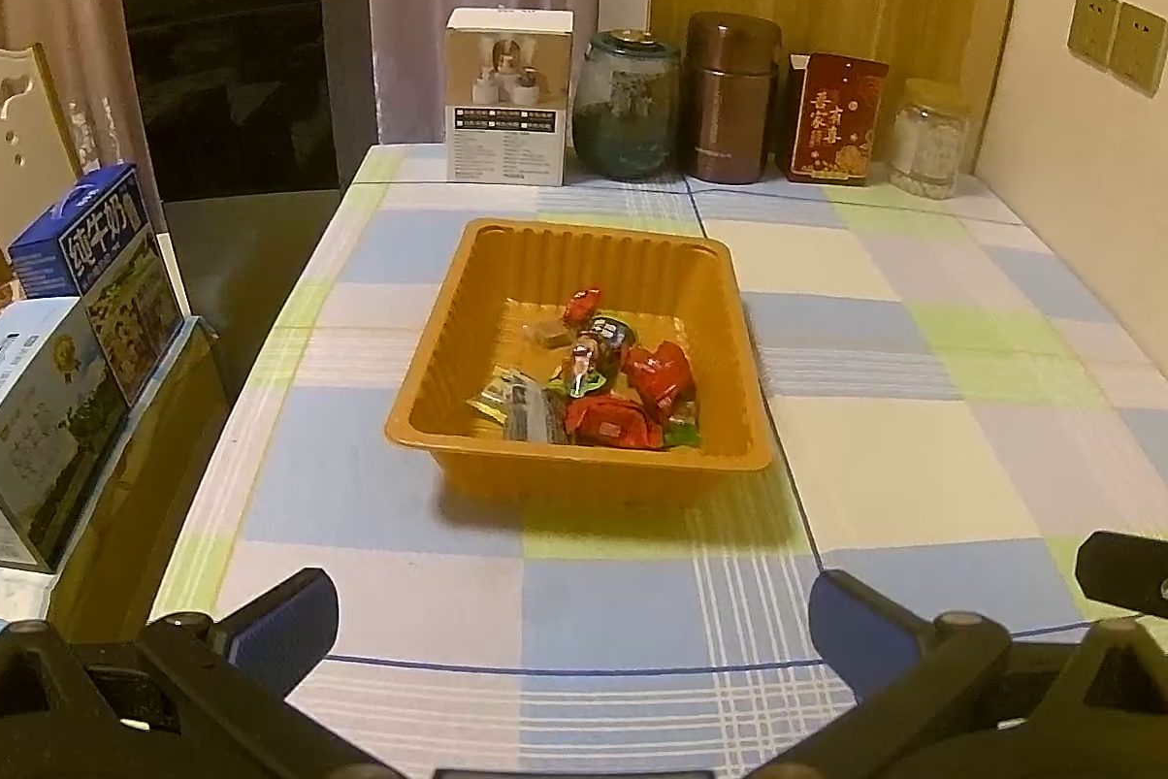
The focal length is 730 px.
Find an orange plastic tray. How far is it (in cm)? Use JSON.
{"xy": [515, 274], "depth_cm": 58.9}
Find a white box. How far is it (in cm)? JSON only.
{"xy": [504, 59], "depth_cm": 69.1}
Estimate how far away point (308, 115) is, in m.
0.901
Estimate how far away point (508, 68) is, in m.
0.698
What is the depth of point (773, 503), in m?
0.443
